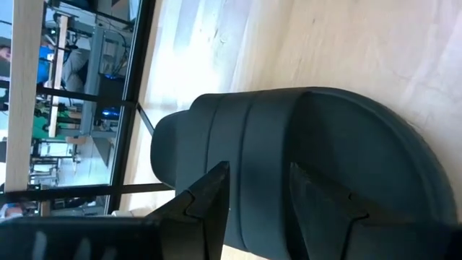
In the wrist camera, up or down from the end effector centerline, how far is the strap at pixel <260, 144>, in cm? up by 1.3 centimetres
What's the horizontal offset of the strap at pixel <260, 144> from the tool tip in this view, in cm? right by 0.3 centimetres
